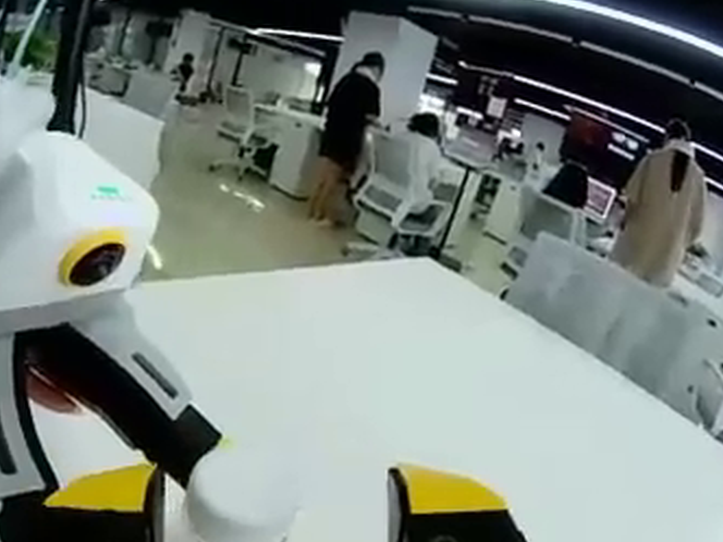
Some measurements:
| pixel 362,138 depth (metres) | 3.5 |
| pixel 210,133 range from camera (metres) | 4.6 |
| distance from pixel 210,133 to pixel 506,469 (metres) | 4.8 |
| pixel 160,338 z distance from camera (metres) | 0.4 |
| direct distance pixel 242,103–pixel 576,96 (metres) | 3.9 |
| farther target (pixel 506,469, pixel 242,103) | pixel 242,103 |
